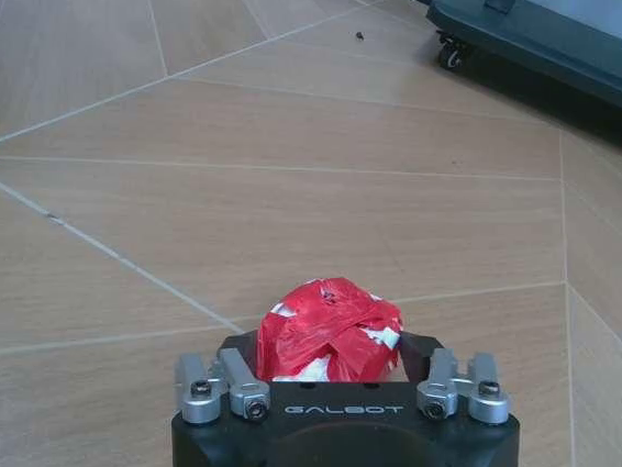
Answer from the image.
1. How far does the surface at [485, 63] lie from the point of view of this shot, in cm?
about 78.3 cm
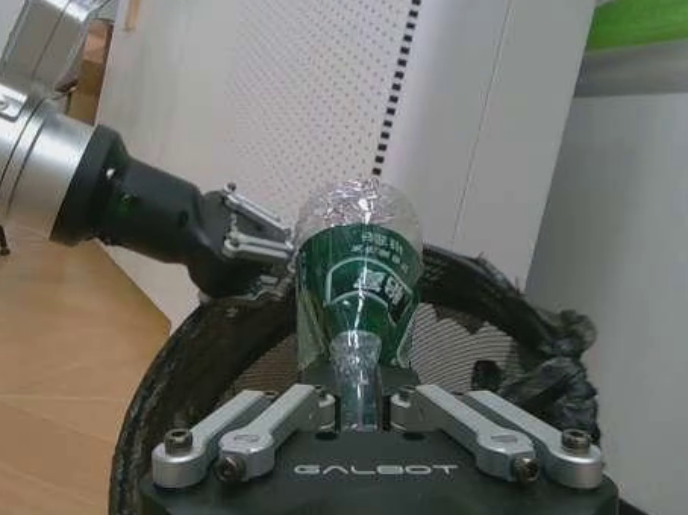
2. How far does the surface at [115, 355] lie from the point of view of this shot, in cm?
about 121.1 cm
